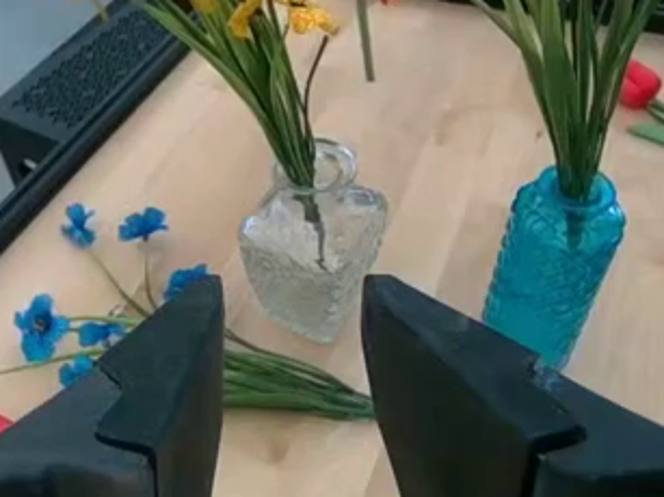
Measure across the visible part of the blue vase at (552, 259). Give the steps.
True size ≈ 4.9 cm
Edges: (504, 238), (599, 280)
Size in pixels = √((599 - 504)² + (280 - 238)²) = 104 px
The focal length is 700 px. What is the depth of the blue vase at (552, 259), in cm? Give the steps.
Distance from the camera = focal length × true size / size in pixels = 700 × 4.9 / 104 = 33.0 cm
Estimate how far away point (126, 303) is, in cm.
48.5
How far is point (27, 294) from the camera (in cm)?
49.8
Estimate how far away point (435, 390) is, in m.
0.077
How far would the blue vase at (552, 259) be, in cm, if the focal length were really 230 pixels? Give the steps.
Distance from the camera = focal length × true size / size in pixels = 230 × 4.9 / 104 = 10.8 cm
